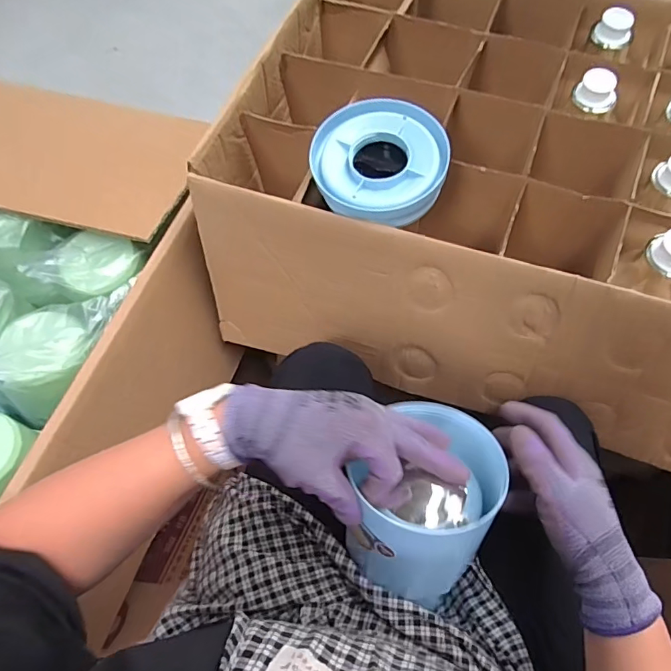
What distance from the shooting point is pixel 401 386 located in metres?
0.621

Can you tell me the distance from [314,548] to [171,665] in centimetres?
22.6

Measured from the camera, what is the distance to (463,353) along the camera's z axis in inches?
21.44

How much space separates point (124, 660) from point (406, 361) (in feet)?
1.393

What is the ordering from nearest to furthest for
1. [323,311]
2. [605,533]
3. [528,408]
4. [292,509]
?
1. [605,533]
2. [528,408]
3. [292,509]
4. [323,311]

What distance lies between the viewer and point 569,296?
445mm

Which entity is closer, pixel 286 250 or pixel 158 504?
pixel 158 504

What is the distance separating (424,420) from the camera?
40.8cm

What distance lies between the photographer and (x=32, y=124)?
953 millimetres

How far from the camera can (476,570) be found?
43.0 cm

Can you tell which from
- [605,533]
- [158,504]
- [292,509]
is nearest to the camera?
[605,533]

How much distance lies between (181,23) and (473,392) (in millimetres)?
2191

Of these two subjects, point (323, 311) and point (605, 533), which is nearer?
point (605, 533)

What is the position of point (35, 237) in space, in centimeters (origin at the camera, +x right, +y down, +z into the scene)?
(-35.9, -11.0, 65.3)

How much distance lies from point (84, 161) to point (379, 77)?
658mm

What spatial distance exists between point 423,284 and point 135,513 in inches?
13.37

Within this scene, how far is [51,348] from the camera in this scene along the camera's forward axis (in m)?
0.536

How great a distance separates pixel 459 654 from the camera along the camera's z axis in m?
0.357

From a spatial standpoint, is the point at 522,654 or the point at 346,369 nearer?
the point at 522,654

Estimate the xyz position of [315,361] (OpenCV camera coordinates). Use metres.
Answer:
(-0.019, 0.034, 0.540)

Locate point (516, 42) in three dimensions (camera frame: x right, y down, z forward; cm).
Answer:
(23.9, -36.9, 64.4)

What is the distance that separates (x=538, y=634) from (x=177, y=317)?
552 mm

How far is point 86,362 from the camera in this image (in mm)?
532
